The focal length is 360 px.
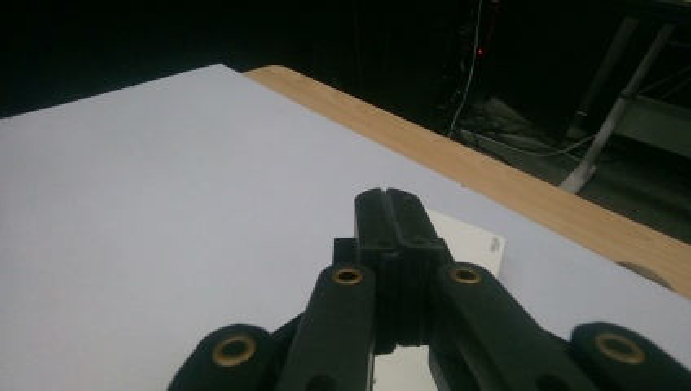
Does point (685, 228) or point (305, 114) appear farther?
point (685, 228)

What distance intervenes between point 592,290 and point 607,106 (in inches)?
69.51

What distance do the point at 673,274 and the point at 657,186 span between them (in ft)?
5.675

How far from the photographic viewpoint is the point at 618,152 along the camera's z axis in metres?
1.785

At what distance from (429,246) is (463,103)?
202.5 cm

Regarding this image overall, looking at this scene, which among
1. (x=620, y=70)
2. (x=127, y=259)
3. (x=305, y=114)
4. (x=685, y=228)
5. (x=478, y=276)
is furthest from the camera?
(x=620, y=70)

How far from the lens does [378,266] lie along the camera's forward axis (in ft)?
0.252

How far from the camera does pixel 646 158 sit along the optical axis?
173.2 cm

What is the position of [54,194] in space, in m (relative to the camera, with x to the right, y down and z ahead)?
(-0.235, 0.000, 0.284)

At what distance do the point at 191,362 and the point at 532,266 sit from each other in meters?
0.261

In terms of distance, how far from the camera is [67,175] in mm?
305

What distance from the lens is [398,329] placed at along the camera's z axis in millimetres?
80

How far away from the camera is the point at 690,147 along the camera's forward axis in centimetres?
128.7

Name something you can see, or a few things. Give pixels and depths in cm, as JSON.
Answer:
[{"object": "strip", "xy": [471, 243], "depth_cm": 23.7}]

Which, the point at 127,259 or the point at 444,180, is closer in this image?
the point at 127,259

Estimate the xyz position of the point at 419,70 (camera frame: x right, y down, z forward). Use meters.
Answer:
(0.328, -0.549, 1.559)

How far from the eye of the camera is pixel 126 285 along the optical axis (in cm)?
22.4

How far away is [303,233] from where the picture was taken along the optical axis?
0.881 feet
